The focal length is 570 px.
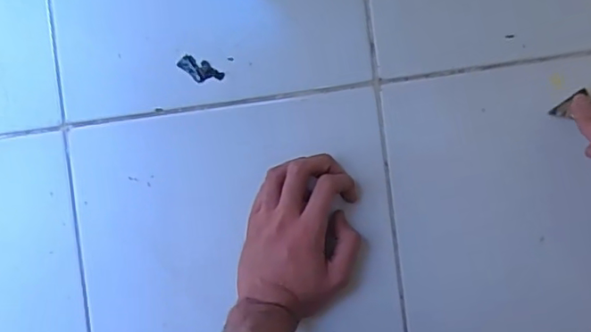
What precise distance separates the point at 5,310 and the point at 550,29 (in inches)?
22.41

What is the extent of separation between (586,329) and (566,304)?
26 mm

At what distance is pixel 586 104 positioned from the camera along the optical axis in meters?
0.44

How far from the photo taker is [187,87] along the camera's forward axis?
1.735 feet

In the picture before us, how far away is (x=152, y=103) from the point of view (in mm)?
539

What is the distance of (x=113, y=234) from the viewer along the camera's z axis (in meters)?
0.55

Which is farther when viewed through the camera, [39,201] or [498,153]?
[39,201]

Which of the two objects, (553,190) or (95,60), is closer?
(553,190)

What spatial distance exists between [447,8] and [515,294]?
0.25m

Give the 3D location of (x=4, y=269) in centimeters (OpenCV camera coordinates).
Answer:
(-28.5, 10.1, 56.1)

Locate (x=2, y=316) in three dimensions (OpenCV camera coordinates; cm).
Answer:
(-29.1, 14.9, 56.7)

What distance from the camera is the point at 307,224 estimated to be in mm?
470

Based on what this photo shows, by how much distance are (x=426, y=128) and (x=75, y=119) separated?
32.9 centimetres

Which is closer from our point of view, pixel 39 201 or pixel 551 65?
pixel 551 65

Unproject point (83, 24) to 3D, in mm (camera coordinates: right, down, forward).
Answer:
(-201, -134, 543)

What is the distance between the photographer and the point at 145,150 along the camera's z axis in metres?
0.54

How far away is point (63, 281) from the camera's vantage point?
21.54 inches

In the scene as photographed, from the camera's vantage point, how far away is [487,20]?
1.594 feet

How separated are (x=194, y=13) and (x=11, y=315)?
345mm

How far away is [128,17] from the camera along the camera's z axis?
21.17 inches

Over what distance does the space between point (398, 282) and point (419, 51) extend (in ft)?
0.67
